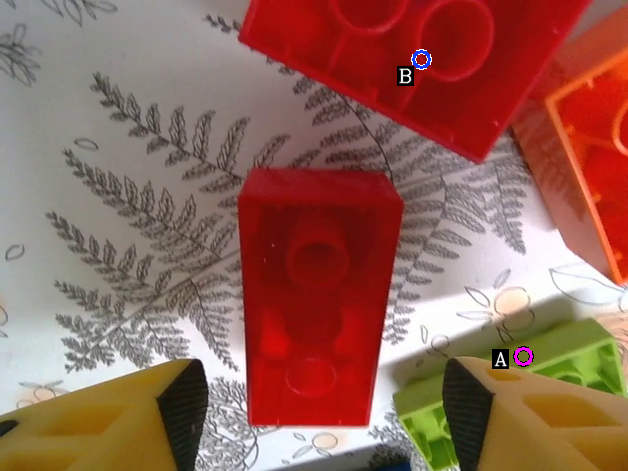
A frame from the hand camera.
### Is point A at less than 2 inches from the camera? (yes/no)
No

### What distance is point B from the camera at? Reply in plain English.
Maybe 2.4 inches.

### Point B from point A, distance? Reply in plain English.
My estimate is 3.6 inches.

